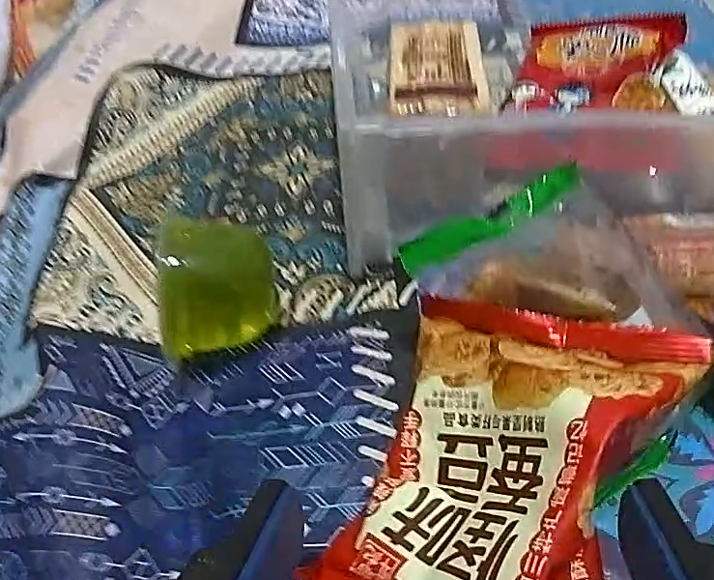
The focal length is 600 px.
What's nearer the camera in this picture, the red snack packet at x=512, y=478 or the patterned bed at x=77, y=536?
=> the red snack packet
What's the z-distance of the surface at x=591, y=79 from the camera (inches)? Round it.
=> about 10 in
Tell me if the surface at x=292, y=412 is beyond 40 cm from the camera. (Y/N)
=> N
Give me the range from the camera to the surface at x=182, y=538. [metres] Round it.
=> about 0.17 m
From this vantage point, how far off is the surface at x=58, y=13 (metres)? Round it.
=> about 0.56 m
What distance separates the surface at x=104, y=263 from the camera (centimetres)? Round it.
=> about 24 cm
